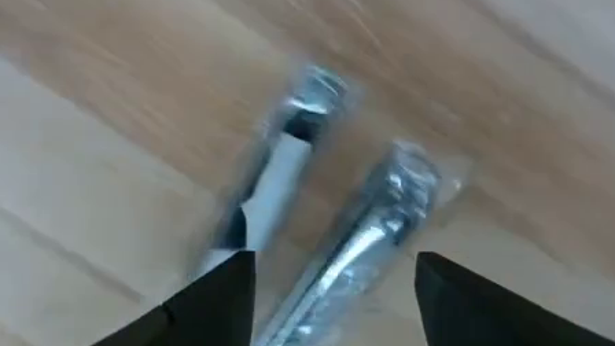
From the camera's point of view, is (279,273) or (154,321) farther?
(279,273)

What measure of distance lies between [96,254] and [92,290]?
0.045ft

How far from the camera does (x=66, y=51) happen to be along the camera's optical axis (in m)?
0.12

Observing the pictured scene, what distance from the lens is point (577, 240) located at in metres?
0.12

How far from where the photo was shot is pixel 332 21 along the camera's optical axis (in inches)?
4.31

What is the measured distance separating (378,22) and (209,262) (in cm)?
8.2

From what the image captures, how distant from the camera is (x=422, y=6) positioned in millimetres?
107

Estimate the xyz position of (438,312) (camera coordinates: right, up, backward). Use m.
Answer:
(0.027, -0.029, -0.091)

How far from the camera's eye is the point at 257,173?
123 millimetres

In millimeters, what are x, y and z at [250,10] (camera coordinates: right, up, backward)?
(-14, 40, -110)

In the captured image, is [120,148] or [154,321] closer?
[154,321]

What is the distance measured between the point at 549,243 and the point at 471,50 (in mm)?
56

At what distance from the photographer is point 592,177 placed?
0.12m

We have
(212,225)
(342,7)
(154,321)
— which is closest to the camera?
(154,321)

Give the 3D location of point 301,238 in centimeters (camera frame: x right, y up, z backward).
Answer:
(-0.2, -1.9, -12.7)

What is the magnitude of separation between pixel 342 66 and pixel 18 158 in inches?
3.85

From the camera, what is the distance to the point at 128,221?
13.1cm

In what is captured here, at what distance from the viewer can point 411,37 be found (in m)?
0.11

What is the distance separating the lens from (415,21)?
0.11m

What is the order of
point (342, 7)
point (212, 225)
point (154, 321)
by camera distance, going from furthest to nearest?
point (212, 225), point (342, 7), point (154, 321)

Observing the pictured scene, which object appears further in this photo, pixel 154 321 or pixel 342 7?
pixel 342 7

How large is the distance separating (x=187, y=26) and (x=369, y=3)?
4.5 cm

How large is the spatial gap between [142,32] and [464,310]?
0.327 feet
